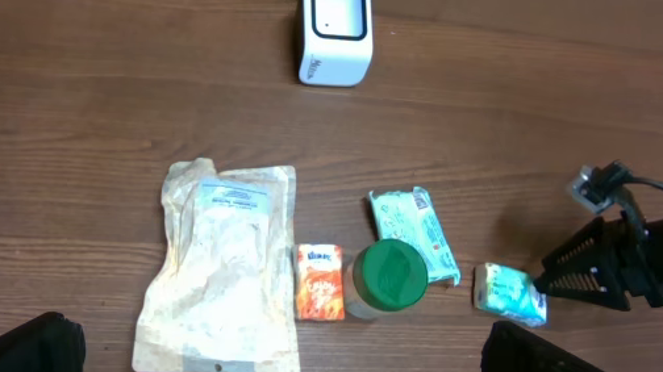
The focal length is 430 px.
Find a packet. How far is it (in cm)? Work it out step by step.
Location: (320, 304)
Opposite edges: (318, 244), (320, 319)
Apparent size = sqrt((320 - 318)**2 + (319 - 244)**2) = 75 px
Physical size ~ 7.5 cm
Depth = focal length * physical size / apparent size = 430 * 7.5 / 75 = 43.0 cm
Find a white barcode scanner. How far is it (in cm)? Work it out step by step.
Location: (334, 4)
Opposite edges: (299, 28), (371, 28)
Apparent size = 371 - 299 = 72 px
Physical size ~ 9.2 cm
Depth = focal length * physical size / apparent size = 430 * 9.2 / 72 = 54.9 cm
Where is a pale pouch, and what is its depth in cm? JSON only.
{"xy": [217, 318], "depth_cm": 40.4}
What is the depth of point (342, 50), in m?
0.523
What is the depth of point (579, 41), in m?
0.716
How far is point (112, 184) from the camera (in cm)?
46.4
